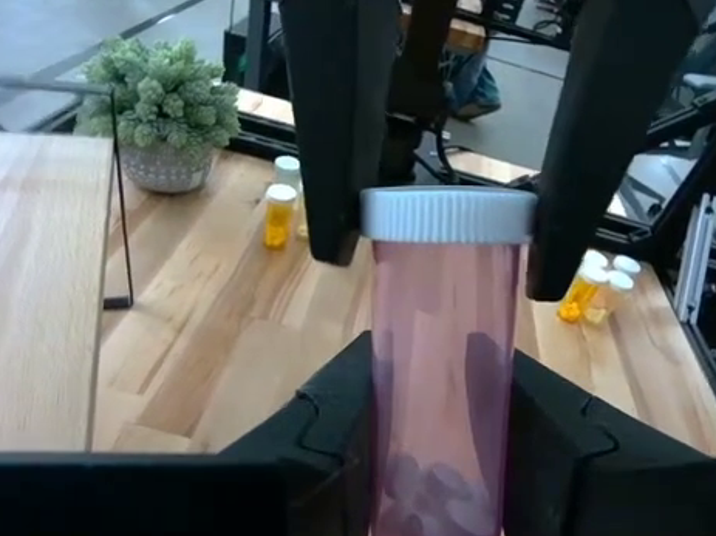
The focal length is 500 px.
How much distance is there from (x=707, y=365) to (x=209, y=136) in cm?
55.3

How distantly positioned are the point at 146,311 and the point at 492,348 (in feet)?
1.272

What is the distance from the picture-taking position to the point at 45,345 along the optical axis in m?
0.203

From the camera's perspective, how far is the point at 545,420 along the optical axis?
66 millimetres

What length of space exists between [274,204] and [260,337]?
0.129m

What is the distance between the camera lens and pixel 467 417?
2.93 inches

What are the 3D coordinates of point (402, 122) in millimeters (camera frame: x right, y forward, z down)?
(53, 583, -170)

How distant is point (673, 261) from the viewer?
609 millimetres

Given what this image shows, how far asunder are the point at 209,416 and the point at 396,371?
0.311m

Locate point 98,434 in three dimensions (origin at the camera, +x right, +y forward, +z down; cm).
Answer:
(-16.6, 32.9, 10.7)

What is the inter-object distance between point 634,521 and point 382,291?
43 mm

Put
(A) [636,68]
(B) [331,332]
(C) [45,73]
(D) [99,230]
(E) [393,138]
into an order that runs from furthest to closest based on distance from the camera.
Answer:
(C) [45,73] → (E) [393,138] → (B) [331,332] → (D) [99,230] → (A) [636,68]

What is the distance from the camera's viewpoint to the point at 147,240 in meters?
0.476

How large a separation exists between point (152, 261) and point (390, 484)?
424mm

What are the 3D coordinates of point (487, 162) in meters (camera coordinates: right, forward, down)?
(0.194, 0.735, -0.156)

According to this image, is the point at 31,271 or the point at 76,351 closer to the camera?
the point at 76,351

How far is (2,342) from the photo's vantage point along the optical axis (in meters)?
0.201

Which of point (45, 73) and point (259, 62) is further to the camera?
point (45, 73)

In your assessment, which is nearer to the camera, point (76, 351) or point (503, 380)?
point (503, 380)

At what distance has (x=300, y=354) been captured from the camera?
40.9cm

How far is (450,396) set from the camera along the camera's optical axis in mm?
74

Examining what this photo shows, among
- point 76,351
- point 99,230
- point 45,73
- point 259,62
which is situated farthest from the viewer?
point 45,73

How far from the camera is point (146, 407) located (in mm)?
350
